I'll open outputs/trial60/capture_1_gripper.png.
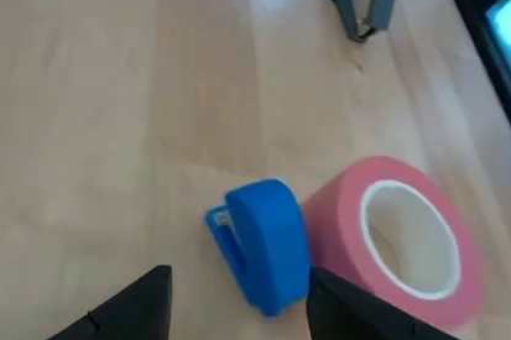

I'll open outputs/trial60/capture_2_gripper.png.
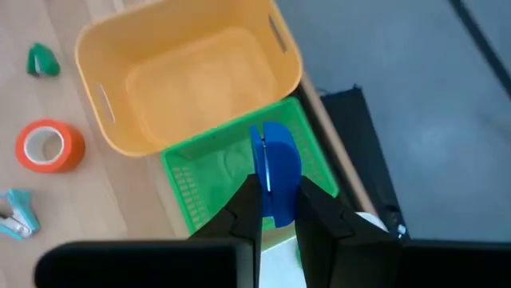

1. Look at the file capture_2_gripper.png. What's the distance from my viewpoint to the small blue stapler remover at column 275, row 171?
about 9.2 cm
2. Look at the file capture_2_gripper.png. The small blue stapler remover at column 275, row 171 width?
about 1.5 cm
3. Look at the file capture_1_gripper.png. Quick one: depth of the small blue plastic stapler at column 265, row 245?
about 10.9 cm
